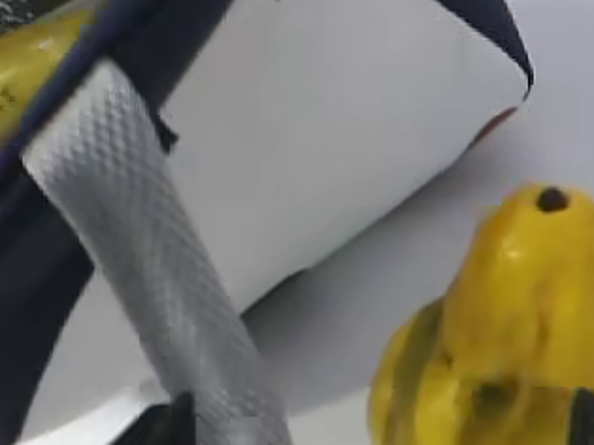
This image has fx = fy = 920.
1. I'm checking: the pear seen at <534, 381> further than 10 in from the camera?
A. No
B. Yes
A.
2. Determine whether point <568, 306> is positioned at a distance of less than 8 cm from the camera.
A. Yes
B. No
B.
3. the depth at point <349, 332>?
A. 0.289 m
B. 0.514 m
A.
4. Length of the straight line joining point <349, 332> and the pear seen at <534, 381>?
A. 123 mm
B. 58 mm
A.
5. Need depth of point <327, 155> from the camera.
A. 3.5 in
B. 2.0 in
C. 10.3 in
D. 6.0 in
C.
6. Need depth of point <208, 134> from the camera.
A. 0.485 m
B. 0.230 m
B.
